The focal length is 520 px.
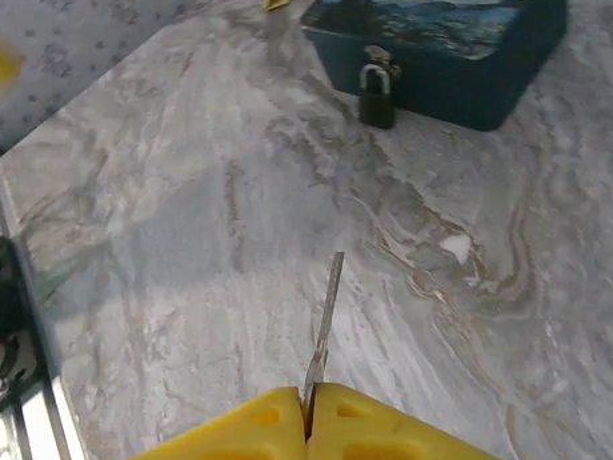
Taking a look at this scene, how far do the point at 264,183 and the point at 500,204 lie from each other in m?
0.194

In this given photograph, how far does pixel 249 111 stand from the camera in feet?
1.667

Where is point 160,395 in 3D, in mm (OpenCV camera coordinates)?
(-104, 118, 373)

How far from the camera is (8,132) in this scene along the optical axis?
686 mm

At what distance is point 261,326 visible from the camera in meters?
0.371

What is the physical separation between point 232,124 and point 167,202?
0.099 metres

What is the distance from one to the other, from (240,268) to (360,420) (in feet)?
1.095

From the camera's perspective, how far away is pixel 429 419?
29.5 cm

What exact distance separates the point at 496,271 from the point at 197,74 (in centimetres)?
40.4

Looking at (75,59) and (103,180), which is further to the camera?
(75,59)

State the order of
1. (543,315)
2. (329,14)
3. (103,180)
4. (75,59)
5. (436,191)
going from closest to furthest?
(543,315)
(436,191)
(329,14)
(103,180)
(75,59)

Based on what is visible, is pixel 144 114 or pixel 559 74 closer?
pixel 559 74

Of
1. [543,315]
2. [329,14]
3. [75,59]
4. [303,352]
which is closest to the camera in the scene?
[543,315]

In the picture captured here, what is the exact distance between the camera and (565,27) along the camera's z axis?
399mm

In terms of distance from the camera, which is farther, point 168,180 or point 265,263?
point 168,180

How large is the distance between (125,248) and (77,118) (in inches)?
10.00

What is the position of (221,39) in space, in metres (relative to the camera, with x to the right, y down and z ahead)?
(-0.099, -0.222, 0.600)

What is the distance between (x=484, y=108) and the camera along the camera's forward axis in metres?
0.363

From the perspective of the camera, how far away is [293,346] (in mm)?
353

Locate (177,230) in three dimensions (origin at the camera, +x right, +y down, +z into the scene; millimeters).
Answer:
(-113, 0, 457)

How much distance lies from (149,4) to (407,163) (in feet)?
1.575

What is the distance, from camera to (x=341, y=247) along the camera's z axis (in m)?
0.380

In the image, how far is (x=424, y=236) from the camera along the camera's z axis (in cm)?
35.9
